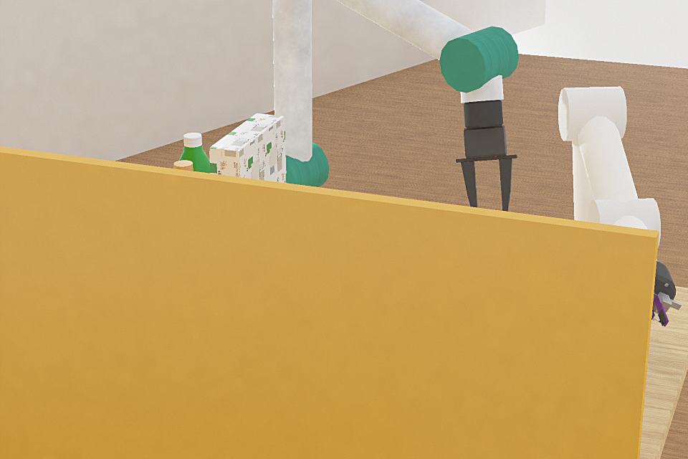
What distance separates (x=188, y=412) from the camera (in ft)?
5.840

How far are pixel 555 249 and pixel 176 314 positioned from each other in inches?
20.25

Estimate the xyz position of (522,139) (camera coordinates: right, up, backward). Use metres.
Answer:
(0.727, 0.367, -5.465)

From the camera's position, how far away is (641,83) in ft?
20.320

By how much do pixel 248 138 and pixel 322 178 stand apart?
0.363 metres

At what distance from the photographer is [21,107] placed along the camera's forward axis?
4.878m

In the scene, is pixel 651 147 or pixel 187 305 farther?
pixel 651 147

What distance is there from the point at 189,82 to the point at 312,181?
305.5 centimetres

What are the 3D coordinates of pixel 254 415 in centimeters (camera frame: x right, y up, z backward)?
(-11.7, -24.2, -174.2)

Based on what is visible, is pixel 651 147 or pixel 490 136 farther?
pixel 651 147

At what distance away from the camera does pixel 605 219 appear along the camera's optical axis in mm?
2045

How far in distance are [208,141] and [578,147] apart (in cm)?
344.3

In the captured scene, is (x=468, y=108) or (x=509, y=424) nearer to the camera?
(x=509, y=424)

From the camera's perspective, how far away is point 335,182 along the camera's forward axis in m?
5.022

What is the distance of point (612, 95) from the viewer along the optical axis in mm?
2158

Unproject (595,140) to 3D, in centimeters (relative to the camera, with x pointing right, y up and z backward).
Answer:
(40.1, 14.1, -213.0)

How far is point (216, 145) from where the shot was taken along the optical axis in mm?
2147

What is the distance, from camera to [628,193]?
2.081 meters

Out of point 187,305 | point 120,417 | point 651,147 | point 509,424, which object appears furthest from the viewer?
point 651,147

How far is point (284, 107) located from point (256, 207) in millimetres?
831

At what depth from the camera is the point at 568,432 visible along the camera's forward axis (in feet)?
5.187

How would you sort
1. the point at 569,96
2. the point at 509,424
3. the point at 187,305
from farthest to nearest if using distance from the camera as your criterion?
the point at 569,96 > the point at 187,305 > the point at 509,424

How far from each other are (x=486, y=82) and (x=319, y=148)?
43.7 centimetres
